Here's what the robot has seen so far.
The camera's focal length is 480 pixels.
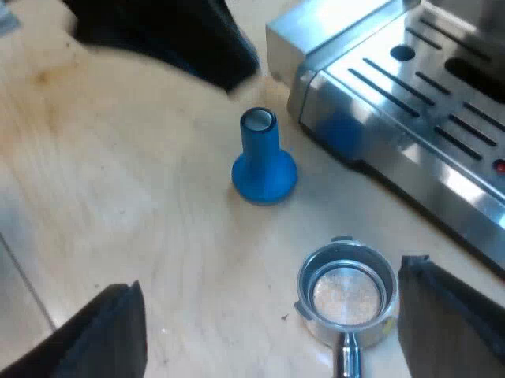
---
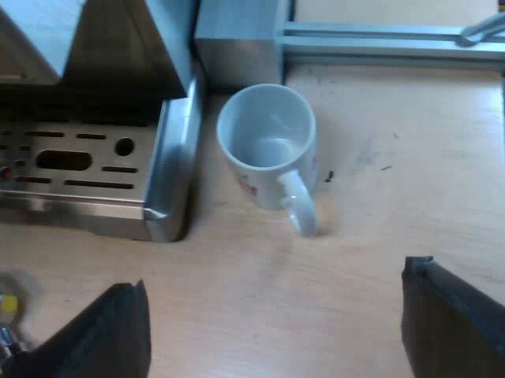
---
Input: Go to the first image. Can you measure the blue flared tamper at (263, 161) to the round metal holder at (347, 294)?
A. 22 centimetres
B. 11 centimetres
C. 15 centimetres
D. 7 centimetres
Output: B
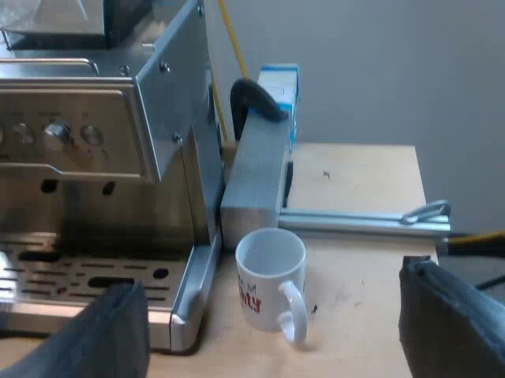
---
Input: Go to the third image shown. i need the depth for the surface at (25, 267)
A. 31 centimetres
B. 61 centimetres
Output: B
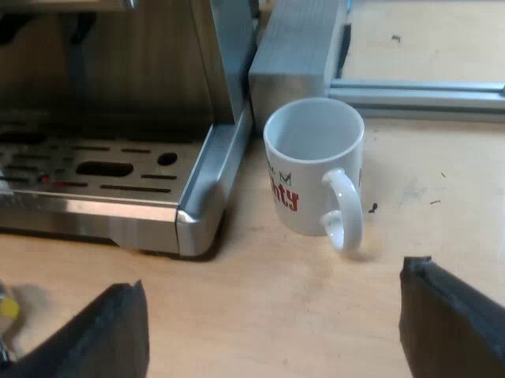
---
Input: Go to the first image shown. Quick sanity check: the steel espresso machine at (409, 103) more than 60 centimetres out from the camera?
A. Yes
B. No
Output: B
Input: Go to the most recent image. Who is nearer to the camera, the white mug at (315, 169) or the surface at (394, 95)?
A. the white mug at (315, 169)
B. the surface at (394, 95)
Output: A
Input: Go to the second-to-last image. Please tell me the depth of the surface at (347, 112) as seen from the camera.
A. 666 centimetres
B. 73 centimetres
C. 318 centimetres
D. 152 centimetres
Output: D
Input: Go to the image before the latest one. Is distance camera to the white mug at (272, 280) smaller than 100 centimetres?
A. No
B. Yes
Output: B
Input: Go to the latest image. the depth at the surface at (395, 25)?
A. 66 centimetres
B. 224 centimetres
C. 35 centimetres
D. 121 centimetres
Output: A
